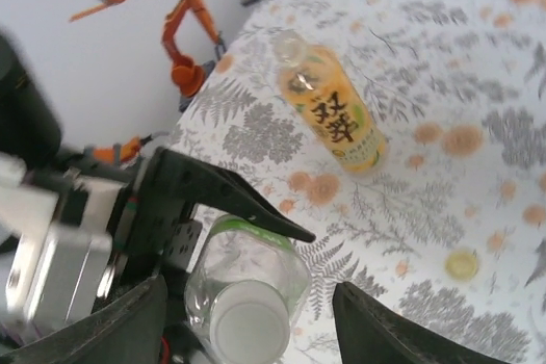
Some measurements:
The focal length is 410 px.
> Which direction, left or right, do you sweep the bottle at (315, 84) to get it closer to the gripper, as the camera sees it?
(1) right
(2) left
2
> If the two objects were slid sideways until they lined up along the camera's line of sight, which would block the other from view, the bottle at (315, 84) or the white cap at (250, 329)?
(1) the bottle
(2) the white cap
2
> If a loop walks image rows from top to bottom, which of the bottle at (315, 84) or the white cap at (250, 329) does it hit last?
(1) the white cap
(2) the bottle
1
